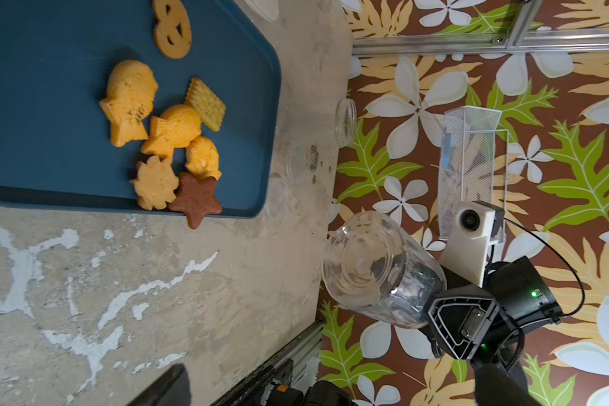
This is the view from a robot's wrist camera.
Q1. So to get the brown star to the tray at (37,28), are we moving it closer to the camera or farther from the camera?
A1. Closer

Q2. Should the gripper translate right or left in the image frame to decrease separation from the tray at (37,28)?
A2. Left

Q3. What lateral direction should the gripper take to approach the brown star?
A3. Left

